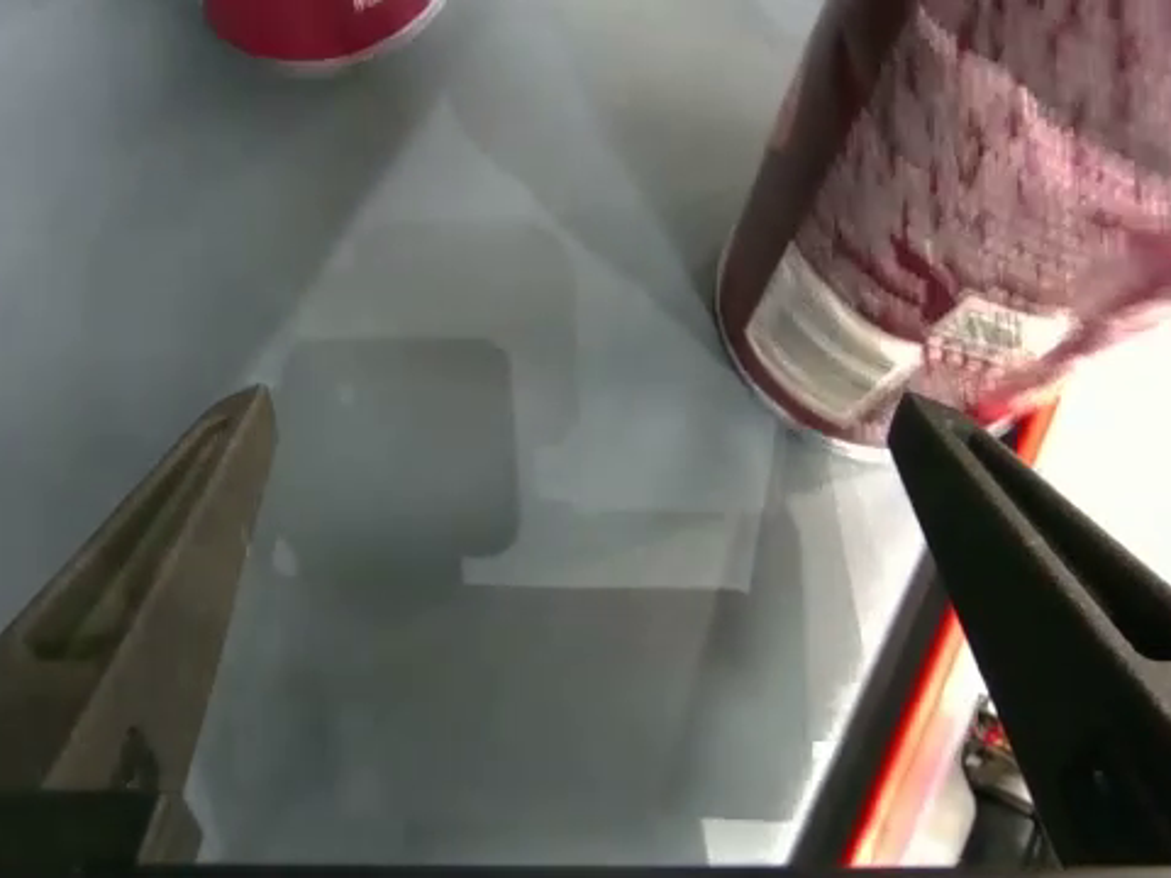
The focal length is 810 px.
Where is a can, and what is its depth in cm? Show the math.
Location: (342, 37)
Opposite edges: (220, 36), (413, 36)
Size in the image = 413 - 220 = 193 px
True size ~ 4.5 cm
Depth = focal length * true size / size in the image = 810 * 4.5 / 193 = 18.9 cm
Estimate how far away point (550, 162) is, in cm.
18.8
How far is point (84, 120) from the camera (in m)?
0.206
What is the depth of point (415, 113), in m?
0.194
